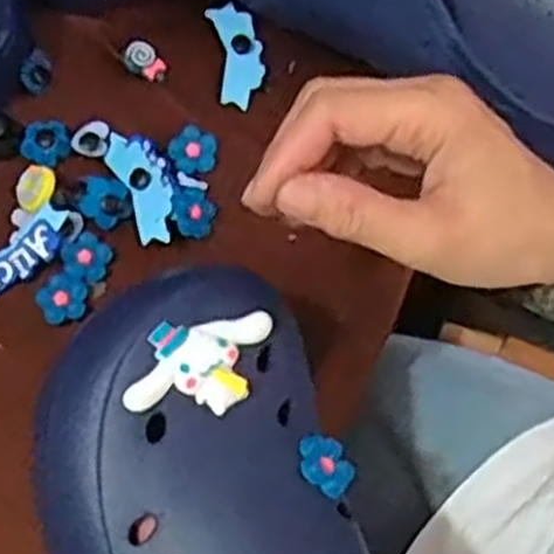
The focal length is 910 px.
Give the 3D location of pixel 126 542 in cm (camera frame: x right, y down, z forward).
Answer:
(-5.5, 9.8, 32.6)

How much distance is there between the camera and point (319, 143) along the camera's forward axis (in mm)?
325

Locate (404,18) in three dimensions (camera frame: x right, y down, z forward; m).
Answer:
(0.061, -0.124, 0.449)

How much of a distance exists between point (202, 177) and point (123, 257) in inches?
2.31

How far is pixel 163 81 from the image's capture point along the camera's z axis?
1.623 ft

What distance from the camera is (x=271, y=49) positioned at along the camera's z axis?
0.495 meters

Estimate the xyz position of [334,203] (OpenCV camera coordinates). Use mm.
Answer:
(20, -26, 327)

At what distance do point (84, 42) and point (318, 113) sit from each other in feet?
0.753

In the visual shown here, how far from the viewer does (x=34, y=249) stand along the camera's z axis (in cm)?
44.4

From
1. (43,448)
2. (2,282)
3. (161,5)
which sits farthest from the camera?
(161,5)

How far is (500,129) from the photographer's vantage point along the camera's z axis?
333 mm

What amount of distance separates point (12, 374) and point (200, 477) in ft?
0.490

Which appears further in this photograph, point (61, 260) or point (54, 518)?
point (61, 260)

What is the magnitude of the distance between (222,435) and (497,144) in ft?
0.473

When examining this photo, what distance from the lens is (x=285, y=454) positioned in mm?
344

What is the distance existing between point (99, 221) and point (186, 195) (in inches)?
1.80

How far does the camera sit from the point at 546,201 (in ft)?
1.102

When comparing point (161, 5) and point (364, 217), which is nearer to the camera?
point (364, 217)

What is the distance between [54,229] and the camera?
44.6 cm

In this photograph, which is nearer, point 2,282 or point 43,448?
point 43,448

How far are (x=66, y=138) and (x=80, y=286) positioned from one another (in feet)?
0.272

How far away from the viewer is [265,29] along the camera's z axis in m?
0.496

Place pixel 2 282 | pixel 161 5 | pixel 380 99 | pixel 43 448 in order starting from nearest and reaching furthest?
pixel 380 99 → pixel 43 448 → pixel 2 282 → pixel 161 5
